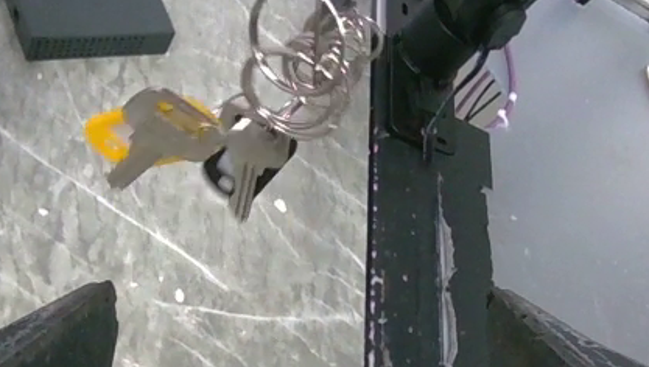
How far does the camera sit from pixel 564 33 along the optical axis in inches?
32.04

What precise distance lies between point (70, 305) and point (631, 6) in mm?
981

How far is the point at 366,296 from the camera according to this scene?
48.7cm

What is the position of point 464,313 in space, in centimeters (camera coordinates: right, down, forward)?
(10.8, 10.1, 51.4)

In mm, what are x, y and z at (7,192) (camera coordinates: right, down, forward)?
(-187, 5, 395)

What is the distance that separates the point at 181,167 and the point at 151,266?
0.078m

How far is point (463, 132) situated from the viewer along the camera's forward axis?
62.5cm

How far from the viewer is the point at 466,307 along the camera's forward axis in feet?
1.704

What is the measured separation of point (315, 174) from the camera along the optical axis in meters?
0.517

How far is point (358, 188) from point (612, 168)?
34.3 cm

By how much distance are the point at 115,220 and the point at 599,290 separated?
0.436 m

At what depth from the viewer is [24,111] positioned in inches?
16.77

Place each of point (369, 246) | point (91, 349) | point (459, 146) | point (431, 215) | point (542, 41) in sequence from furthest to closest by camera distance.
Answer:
point (542, 41), point (459, 146), point (431, 215), point (369, 246), point (91, 349)

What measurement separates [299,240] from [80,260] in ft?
0.499

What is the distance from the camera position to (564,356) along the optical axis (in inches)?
3.95

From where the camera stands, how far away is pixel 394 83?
23.55 inches

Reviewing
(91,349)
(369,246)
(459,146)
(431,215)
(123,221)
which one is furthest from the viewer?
(459,146)

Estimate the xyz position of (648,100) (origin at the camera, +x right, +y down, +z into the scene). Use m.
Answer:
(0.404, -0.103, 0.839)

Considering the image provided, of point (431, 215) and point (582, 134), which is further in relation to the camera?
point (582, 134)

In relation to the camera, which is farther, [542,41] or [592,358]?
[542,41]

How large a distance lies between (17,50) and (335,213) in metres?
0.245

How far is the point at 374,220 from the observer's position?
0.523m

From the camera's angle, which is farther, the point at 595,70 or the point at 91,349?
the point at 595,70
